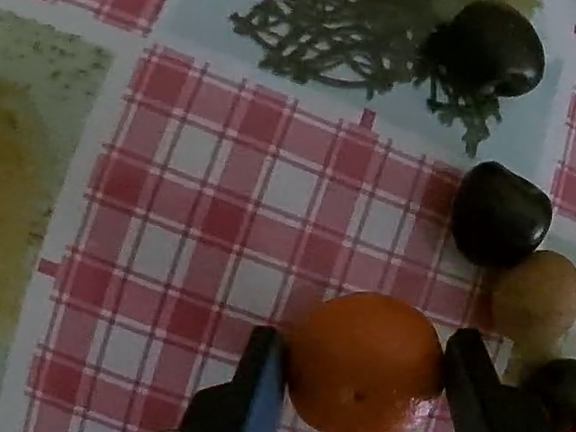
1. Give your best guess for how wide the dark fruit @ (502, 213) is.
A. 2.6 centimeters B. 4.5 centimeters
A.
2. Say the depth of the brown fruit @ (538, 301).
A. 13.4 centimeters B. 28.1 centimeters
A.
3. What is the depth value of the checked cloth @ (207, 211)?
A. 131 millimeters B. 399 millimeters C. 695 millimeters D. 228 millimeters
A.
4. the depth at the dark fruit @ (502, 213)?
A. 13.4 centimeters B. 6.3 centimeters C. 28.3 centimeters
A.
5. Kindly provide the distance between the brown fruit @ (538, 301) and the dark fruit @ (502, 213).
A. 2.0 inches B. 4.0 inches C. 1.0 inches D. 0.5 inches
C.
